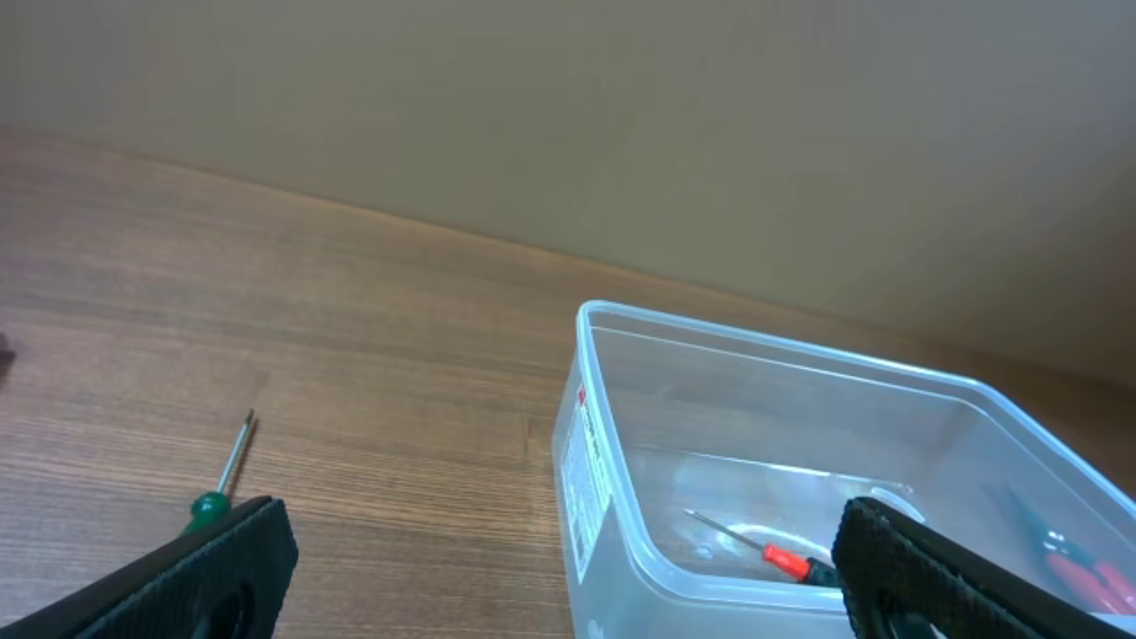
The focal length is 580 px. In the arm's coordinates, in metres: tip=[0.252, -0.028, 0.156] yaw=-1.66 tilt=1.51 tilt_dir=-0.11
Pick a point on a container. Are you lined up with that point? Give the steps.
Container: pixel (728, 423)
Where the gripper would land, going straight down: below the picture
Error right in the picture ≈ 0.154 m
Error up in the picture ≈ 0.238 m
Picture right, in the arm's axes = (cos(yaw), sin(yaw)) = (cos(-1.66), sin(-1.66)) = (-0.089, -0.996)
Picture up, in the arm's axes = (-sin(yaw), cos(yaw)) = (0.996, -0.089)
Move = error right * picture right + error up * picture up = 0.154 * (-0.089, -0.996) + 0.238 * (0.996, -0.089) = (0.223, -0.175) m
Target = tip + move = (0.252, -0.028) + (0.223, -0.175) = (0.475, -0.203) m
Distance to move = sqrt(0.223^2 + (-0.175)^2) = 0.283 m
Lined up (within 0.02 m)? 0.283 >= 0.02, so no
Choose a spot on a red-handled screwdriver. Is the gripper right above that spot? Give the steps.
Red-handled screwdriver: pixel (806, 568)
Where the gripper would land, going straight down: below the picture
Error right in the picture ≈ 0.195 m
Error up in the picture ≈ 0.152 m
Picture right, in the arm's axes = (cos(yaw), sin(yaw)) = (cos(-1.66), sin(-1.66)) = (-0.089, -0.996)
Picture up, in the arm's axes = (-sin(yaw), cos(yaw)) = (0.996, -0.089)
Move = error right * picture right + error up * picture up = 0.195 * (-0.089, -0.996) + 0.152 * (0.996, -0.089) = (0.134, -0.208) m
Target = tip + move = (0.252, -0.028) + (0.134, -0.208) = (0.386, -0.236) m
Distance to move = sqrt(0.134^2 + (-0.208)^2) = 0.247 m
Lined up (within 0.02 m)? 0.247 >= 0.02, so no
